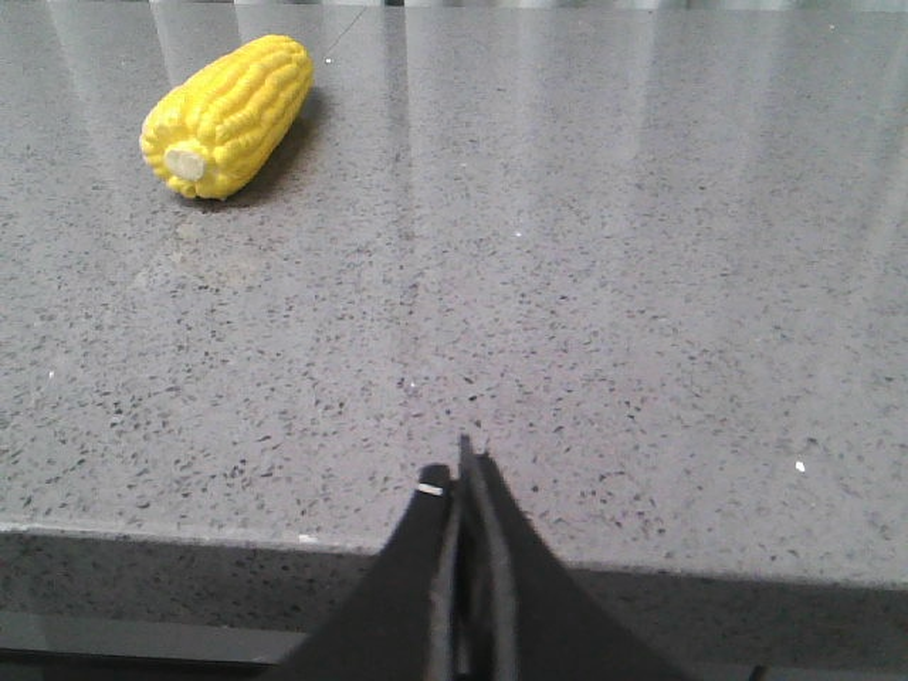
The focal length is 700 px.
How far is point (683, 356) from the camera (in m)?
0.230
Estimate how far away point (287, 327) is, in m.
0.245
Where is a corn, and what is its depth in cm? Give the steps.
Location: (216, 128)
Edges: (194, 74), (271, 151)
Span in pixels = sqrt((271 - 194)^2 + (151 - 74)^2) = 109 px
True span ≈ 5.0 cm
Distance from the camera = focal length * true span / span in pixels = 700 * 5.0 / 109 = 32.1 cm
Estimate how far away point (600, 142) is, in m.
0.388
